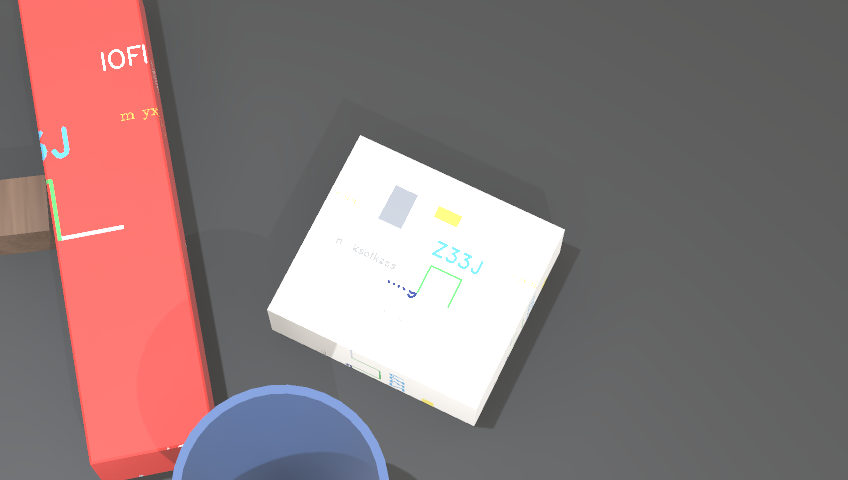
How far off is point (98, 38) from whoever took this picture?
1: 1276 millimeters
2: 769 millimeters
2
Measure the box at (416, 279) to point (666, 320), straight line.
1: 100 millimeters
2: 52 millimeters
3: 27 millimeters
1
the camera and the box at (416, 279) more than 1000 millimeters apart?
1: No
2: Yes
1
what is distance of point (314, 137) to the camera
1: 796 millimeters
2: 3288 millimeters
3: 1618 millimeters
1
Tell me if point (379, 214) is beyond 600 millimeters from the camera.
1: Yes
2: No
1
